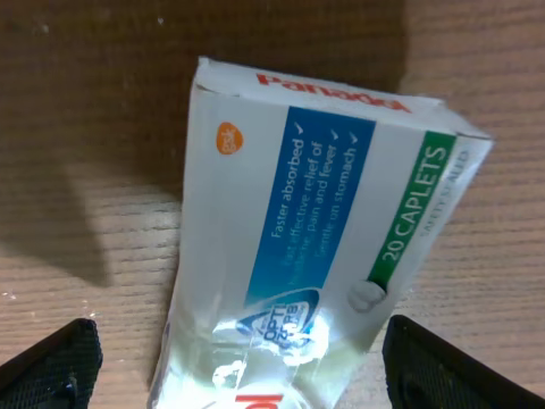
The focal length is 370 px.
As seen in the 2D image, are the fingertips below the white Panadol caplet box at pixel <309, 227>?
Yes.
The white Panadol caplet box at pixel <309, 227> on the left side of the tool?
No.
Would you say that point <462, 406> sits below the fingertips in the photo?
Yes.
